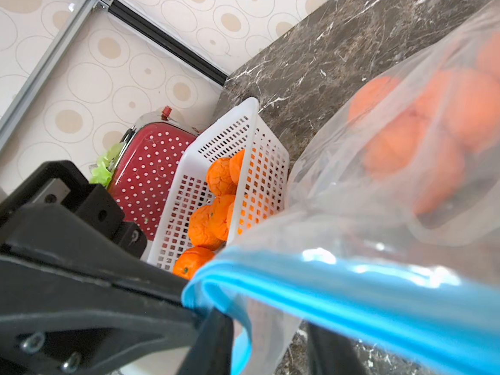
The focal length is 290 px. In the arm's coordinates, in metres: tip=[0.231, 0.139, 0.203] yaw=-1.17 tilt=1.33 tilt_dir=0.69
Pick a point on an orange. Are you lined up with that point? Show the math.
Orange: pixel (195, 256)
Going straight down, the gripper lands at: (498, 370)
Gap right in the image: about -0.332 m
Gap up in the image: about 0.156 m
Image right, in the arm's axes = (cos(yaw), sin(yaw)) = (cos(-1.17), sin(-1.17)) = (0.390, -0.921)
Image up, in the arm's axes = (-sin(yaw), cos(yaw)) = (0.921, 0.390)
Move = gap right * image right + gap up * image up = -0.332 * (0.390, -0.921) + 0.156 * (0.921, 0.390) = (0.014, 0.367) m
Target = tip + move = (0.231, 0.139) + (0.014, 0.367) = (0.245, 0.506) m
Distance to move = sqrt(0.014^2 + 0.367^2) = 0.367 m
Lined up (within 0.02 m)? 0.367 >= 0.02, so no
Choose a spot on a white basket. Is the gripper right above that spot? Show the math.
White basket: pixel (238, 132)
Going straight down, the gripper lands at: (498, 370)
Gap right in the image: about -0.222 m
Gap up in the image: about 0.318 m
Image right, in the arm's axes = (cos(yaw), sin(yaw)) = (cos(-1.17), sin(-1.17)) = (0.390, -0.921)
Image up, in the arm's axes = (-sin(yaw), cos(yaw)) = (0.921, 0.390)
Move = gap right * image right + gap up * image up = -0.222 * (0.390, -0.921) + 0.318 * (0.921, 0.390) = (0.206, 0.328) m
Target = tip + move = (0.231, 0.139) + (0.206, 0.328) = (0.437, 0.467) m
Distance to move = sqrt(0.206^2 + 0.328^2) = 0.387 m
Lined up (within 0.02 m)? 0.387 >= 0.02, so no
